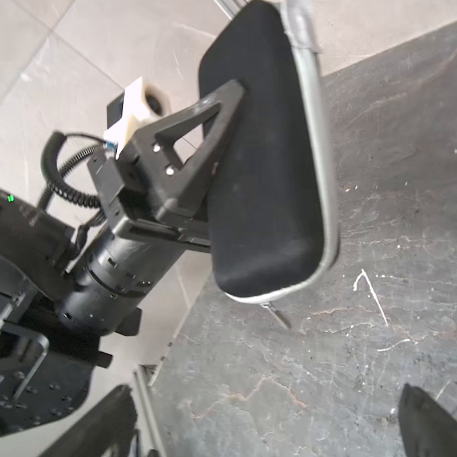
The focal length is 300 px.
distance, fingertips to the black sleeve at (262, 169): 10.1 cm
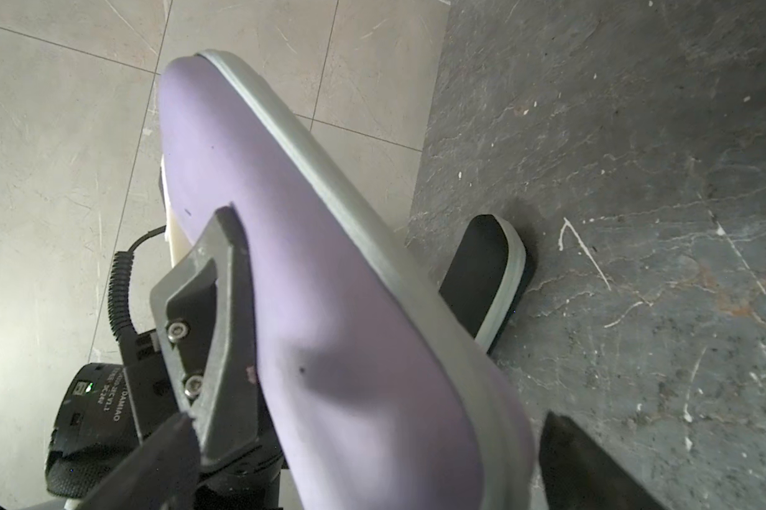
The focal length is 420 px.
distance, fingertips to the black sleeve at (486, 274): 29.1 cm
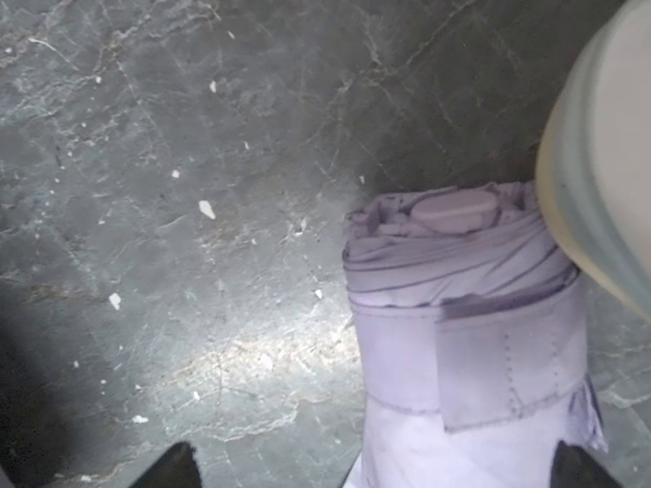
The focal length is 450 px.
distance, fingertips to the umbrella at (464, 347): 3.4 cm
